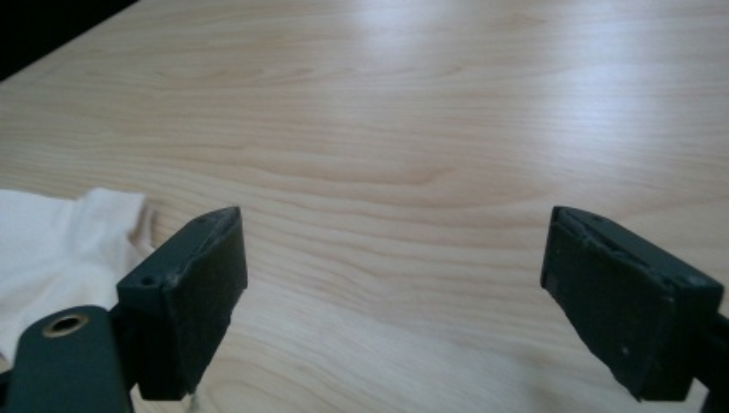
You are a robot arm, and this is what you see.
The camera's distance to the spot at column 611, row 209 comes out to 15.1 centimetres.
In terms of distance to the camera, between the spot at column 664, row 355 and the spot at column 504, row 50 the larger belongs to the spot at column 504, row 50.
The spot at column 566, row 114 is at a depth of 19.5 centimetres.
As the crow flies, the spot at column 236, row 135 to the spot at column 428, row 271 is 17.3 centimetres.
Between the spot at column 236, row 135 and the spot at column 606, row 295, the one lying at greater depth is the spot at column 236, row 135.
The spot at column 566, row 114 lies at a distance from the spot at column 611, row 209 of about 6.6 centimetres.
